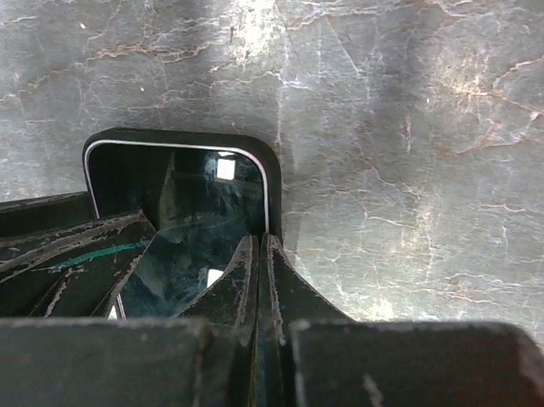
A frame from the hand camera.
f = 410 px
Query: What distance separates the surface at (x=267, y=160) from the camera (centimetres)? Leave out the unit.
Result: 13.9
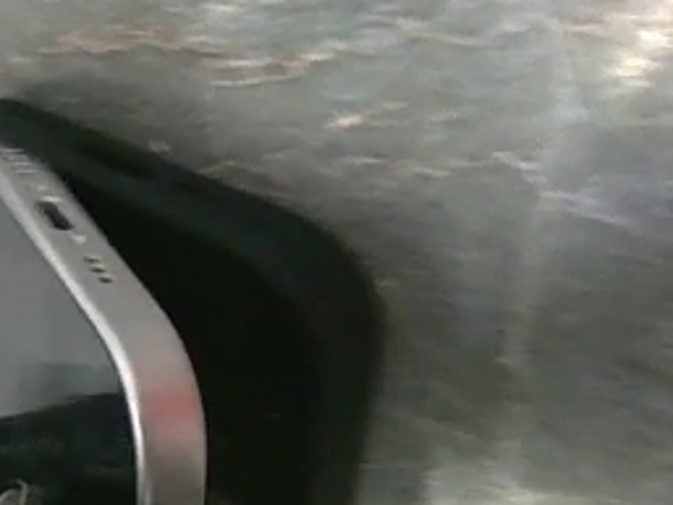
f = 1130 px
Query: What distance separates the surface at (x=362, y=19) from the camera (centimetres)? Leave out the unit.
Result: 12.4
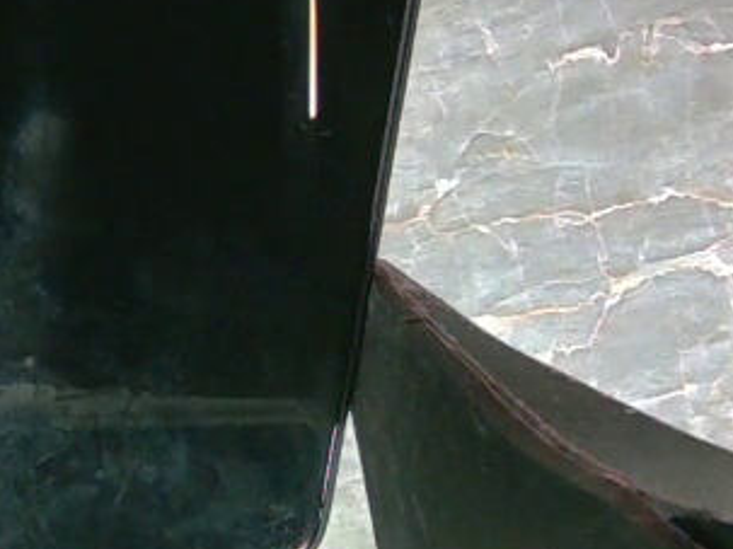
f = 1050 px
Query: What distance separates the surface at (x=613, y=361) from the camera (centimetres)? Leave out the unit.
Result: 29.7
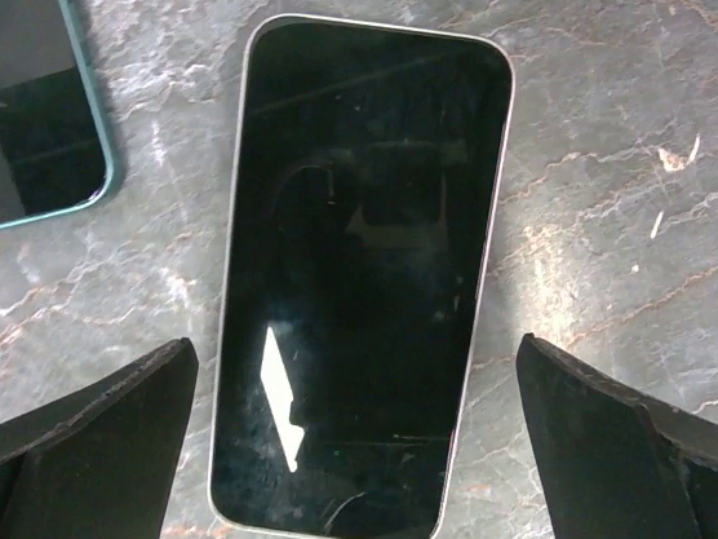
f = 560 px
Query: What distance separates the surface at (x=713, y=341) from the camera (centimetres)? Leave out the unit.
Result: 15.9
